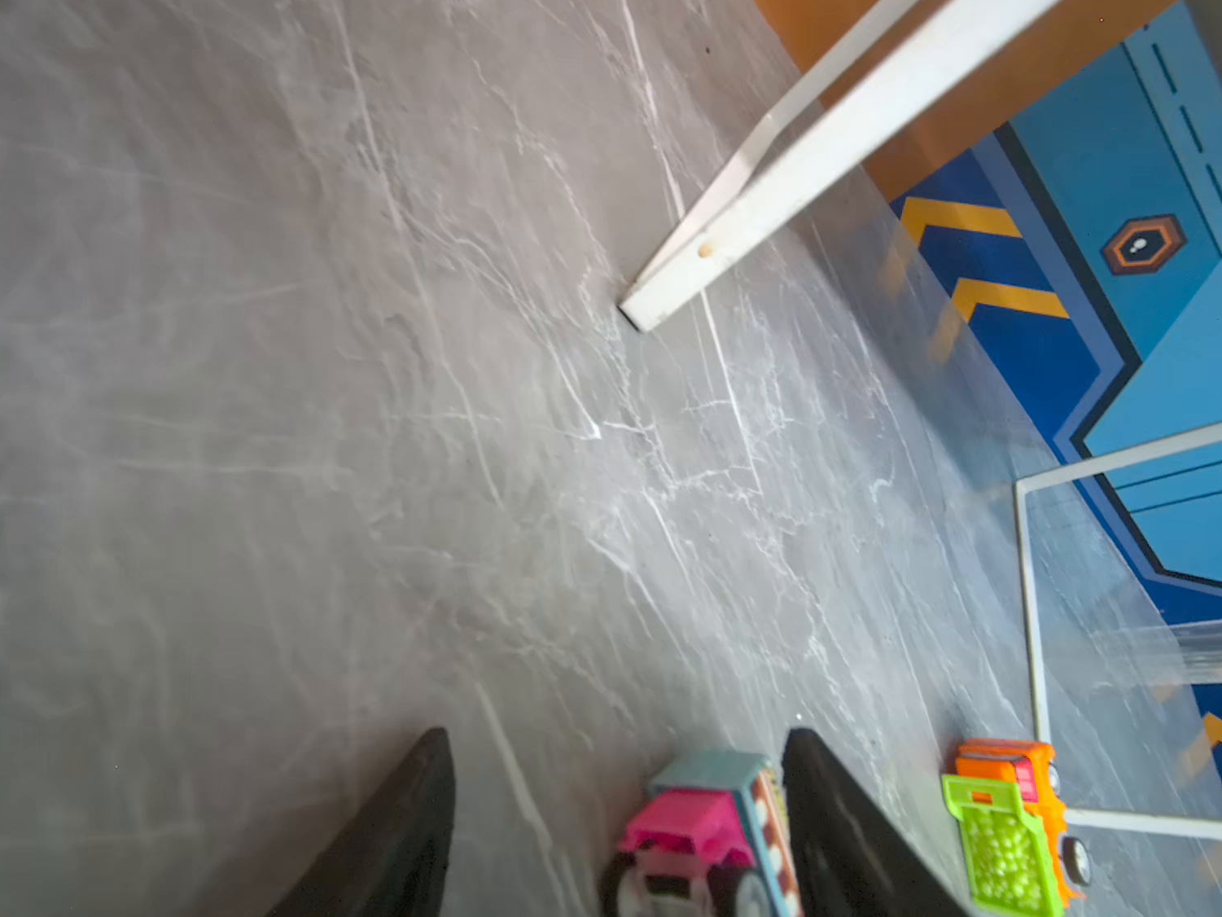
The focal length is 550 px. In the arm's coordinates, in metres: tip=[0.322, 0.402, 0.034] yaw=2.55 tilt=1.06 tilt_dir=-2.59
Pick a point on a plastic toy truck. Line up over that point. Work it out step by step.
Plastic toy truck: pixel (1028, 864)
Where the gripper would land: (540, 751)
Error right in the picture: about 0.178 m
Error up in the picture: about -0.034 m
Picture right, in the arm's axes = (cos(yaw), sin(yaw)) = (cos(2.55), sin(2.55)) = (-0.830, 0.558)
Picture up, in the arm's axes = (-sin(yaw), cos(yaw)) = (-0.558, -0.830)
Move = error right * picture right + error up * picture up = 0.178 * (-0.830, 0.558) + (-0.034) * (-0.558, -0.830) = (-0.129, 0.128) m
New position = tip + move = (0.322, 0.402) + (-0.129, 0.128) = (0.193, 0.530) m
Length of the move = sqrt((-0.129)^2 + 0.128^2) = 0.182 m
Lined up to begin with (within 0.02 m)? 0.182 >= 0.02, so no
